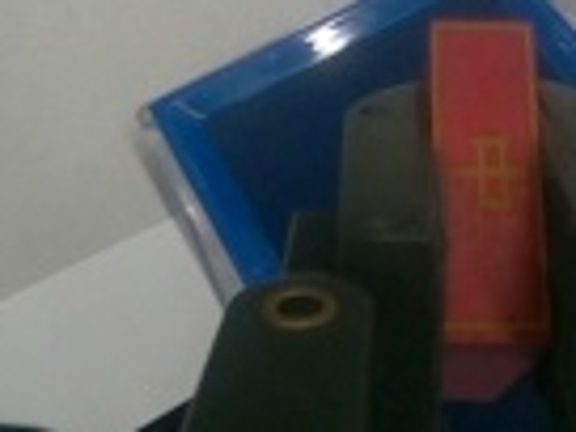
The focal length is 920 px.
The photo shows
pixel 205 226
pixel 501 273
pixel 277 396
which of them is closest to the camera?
pixel 277 396

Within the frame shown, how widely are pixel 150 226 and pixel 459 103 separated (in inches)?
4.39

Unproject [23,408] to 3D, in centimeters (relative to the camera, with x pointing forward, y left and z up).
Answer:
(18.1, 4.8, -3.5)

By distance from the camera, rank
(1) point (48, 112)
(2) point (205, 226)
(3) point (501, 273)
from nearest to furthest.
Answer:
(3) point (501, 273) < (2) point (205, 226) < (1) point (48, 112)

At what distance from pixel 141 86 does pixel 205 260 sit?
0.047 m

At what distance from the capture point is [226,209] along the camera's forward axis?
0.175 meters

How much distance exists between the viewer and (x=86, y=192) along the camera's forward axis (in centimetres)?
19.9

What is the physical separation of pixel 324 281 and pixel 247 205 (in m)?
0.099

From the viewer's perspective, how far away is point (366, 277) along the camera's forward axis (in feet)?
0.258

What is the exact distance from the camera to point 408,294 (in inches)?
3.09

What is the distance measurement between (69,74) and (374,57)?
0.072m

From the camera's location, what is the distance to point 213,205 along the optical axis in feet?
0.576

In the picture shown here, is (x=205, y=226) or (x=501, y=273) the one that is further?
(x=205, y=226)

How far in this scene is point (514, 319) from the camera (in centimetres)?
8.5

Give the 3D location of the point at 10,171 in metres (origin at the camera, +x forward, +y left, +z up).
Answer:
(0.204, 0.058, 0.010)

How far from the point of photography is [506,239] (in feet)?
0.288

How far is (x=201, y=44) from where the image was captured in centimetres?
21.1

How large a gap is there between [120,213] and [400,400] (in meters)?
0.125

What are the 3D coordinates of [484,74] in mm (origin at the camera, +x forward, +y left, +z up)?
(94, -21, 15)

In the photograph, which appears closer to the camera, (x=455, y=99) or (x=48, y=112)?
(x=455, y=99)

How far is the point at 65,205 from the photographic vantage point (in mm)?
199

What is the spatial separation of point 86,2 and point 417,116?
0.469 feet

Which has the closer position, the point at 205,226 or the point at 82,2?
the point at 205,226
